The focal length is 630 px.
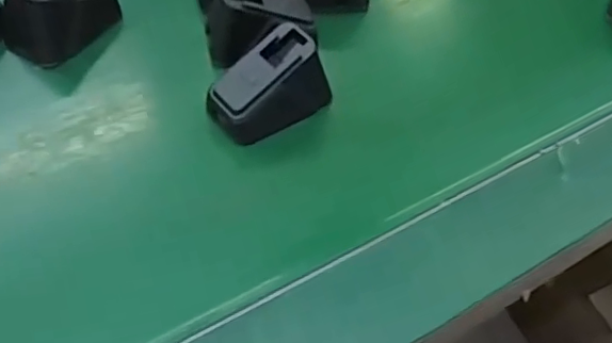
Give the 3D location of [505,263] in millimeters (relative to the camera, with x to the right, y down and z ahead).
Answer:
(114, 53, 360)

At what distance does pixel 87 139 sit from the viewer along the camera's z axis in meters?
0.354

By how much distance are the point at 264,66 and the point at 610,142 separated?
206mm

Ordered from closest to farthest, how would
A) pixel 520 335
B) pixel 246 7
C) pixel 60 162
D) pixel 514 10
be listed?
pixel 60 162
pixel 246 7
pixel 520 335
pixel 514 10

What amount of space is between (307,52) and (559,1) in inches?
36.10

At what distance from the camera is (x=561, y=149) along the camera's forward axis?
36.0cm

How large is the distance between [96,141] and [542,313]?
2.930ft

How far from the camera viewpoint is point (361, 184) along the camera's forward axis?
3.775ft

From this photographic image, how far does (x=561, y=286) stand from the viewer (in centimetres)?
108.2

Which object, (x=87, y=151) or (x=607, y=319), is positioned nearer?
(x=87, y=151)

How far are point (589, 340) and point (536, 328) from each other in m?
0.096

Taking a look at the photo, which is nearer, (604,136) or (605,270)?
(604,136)

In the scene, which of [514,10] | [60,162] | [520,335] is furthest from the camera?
[514,10]

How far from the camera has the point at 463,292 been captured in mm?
355

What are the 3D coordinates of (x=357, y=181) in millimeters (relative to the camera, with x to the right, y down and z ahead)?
(95, 19, 1157)

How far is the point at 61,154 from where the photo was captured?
1.126 feet

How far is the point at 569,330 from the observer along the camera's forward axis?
3.405 feet

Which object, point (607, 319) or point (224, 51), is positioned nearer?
point (224, 51)

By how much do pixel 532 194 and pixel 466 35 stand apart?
912mm

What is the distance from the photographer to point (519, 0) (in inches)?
45.17

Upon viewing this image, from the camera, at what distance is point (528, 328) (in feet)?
3.353

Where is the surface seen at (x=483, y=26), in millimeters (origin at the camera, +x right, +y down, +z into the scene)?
(335, -275, 1190)

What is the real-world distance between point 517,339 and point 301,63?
2.674 feet
